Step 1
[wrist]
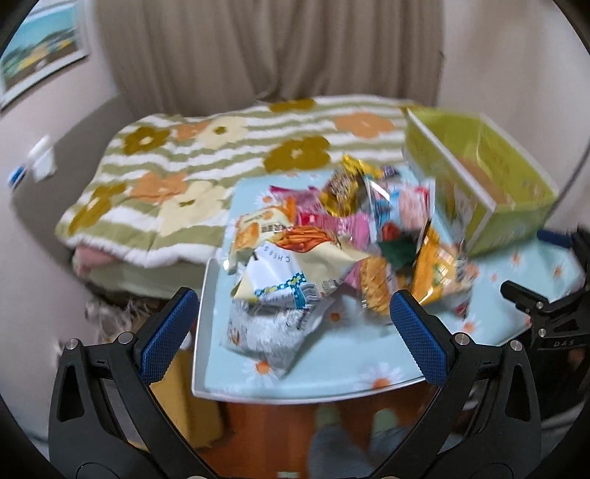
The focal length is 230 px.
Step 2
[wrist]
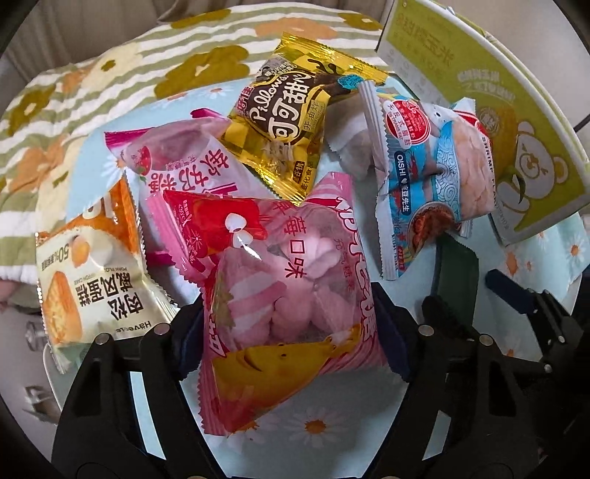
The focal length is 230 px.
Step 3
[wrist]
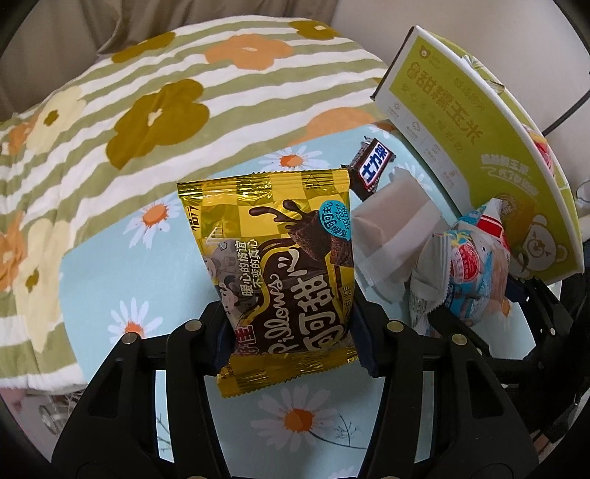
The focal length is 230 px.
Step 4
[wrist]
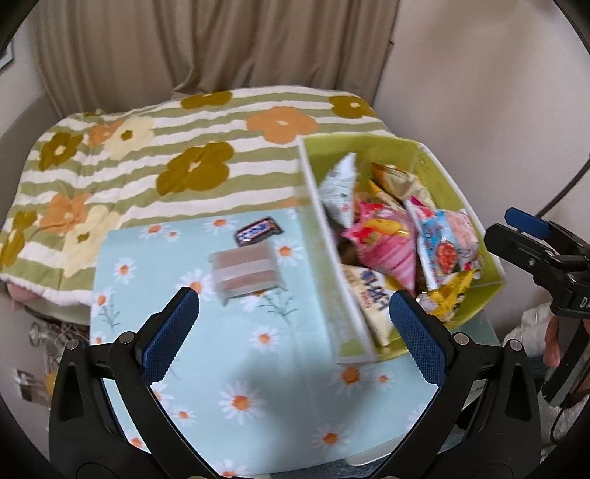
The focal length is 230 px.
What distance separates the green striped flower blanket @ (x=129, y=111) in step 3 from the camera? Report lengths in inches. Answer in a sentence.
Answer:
The green striped flower blanket @ (x=129, y=111) in step 3 sits 16.1 inches from the camera.
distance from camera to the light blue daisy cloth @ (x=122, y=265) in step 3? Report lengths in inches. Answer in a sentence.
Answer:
The light blue daisy cloth @ (x=122, y=265) in step 3 lies at roughly 5.4 inches from the camera.
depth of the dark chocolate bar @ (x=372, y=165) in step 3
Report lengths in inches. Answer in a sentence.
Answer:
From the look of it, the dark chocolate bar @ (x=372, y=165) in step 3 is 7.6 inches from the camera.
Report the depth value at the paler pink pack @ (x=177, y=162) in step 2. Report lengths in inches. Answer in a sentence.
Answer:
The paler pink pack @ (x=177, y=162) in step 2 appears at a camera distance of 4.5 inches.
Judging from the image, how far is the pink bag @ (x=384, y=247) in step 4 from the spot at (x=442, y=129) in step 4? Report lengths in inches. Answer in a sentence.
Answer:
The spot at (x=442, y=129) in step 4 lies at a distance from the pink bag @ (x=384, y=247) in step 4 of about 36.3 inches.
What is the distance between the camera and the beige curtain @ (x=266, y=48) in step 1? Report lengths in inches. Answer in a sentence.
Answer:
The image puts the beige curtain @ (x=266, y=48) in step 1 at a depth of 39.2 inches.
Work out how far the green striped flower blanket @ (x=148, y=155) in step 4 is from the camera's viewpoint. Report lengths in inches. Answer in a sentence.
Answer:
Seen from the camera, the green striped flower blanket @ (x=148, y=155) in step 4 lies at a depth of 29.0 inches.
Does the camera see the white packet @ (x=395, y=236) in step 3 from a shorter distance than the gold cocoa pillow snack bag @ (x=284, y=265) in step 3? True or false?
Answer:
False.
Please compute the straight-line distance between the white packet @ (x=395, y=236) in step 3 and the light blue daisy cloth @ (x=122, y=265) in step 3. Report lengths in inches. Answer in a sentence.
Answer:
A straight line from the white packet @ (x=395, y=236) in step 3 to the light blue daisy cloth @ (x=122, y=265) in step 3 would be 8.1 inches long.
